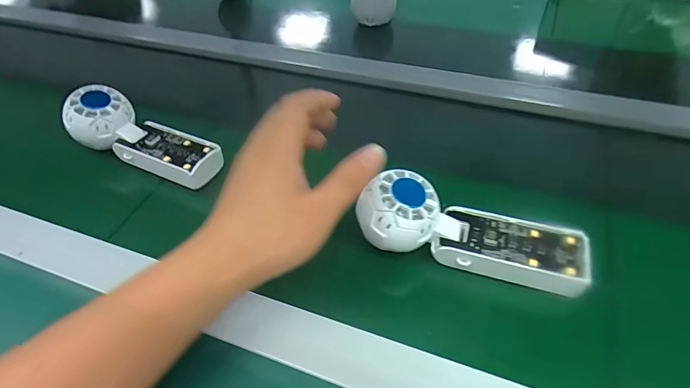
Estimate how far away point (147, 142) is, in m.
0.38
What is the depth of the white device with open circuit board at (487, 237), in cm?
31.0
